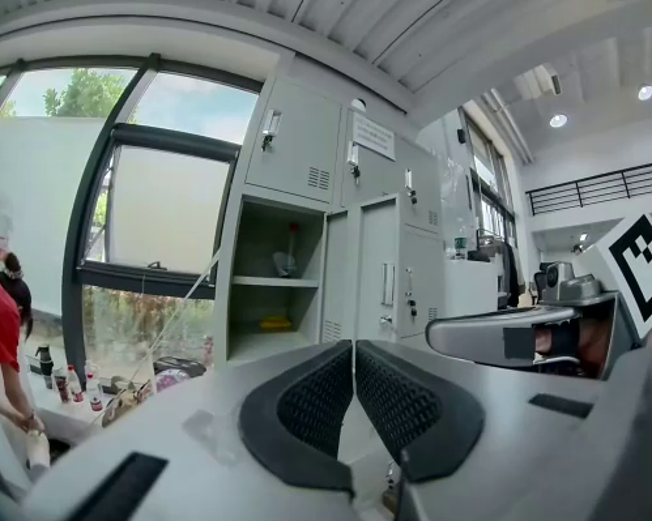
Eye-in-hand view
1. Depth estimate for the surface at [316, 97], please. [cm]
57.6cm
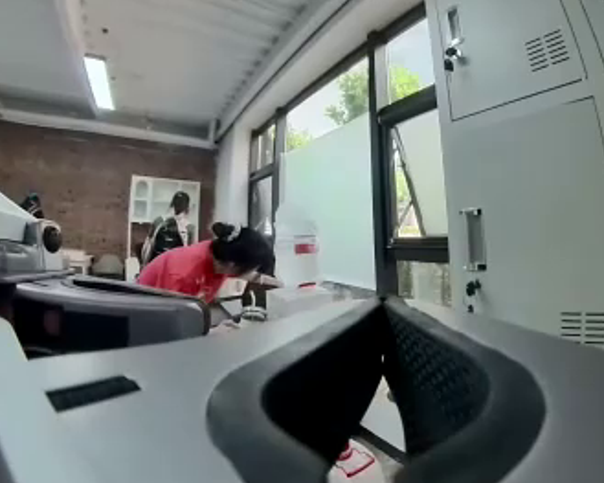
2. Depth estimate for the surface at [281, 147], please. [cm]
298.3cm
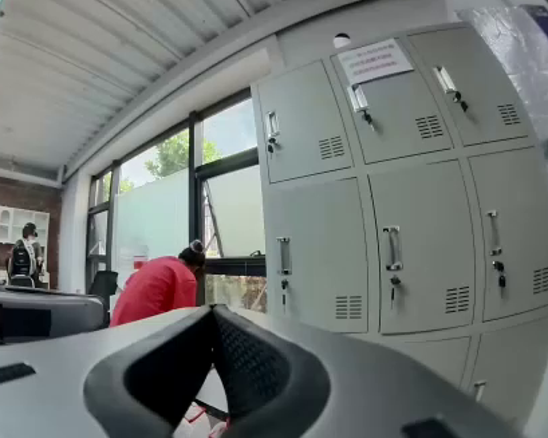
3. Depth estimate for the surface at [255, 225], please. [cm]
161.7cm
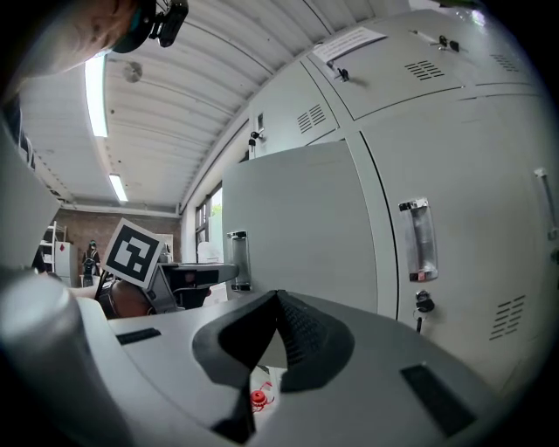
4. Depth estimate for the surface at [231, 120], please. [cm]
139.6cm
